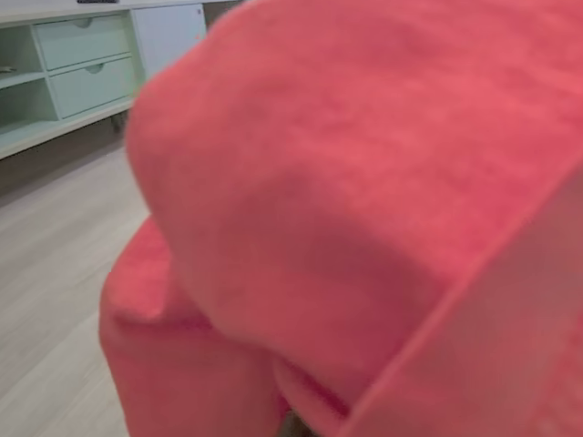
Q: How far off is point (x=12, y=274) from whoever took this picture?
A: 1.2 m
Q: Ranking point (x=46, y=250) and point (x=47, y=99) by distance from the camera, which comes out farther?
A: point (x=47, y=99)
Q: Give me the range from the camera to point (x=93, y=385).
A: 0.8 m
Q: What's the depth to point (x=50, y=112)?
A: 1.6 m
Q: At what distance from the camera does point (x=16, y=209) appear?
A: 1.5 m
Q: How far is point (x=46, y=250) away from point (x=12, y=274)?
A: 0.1 m
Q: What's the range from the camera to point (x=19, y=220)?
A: 1.4 m
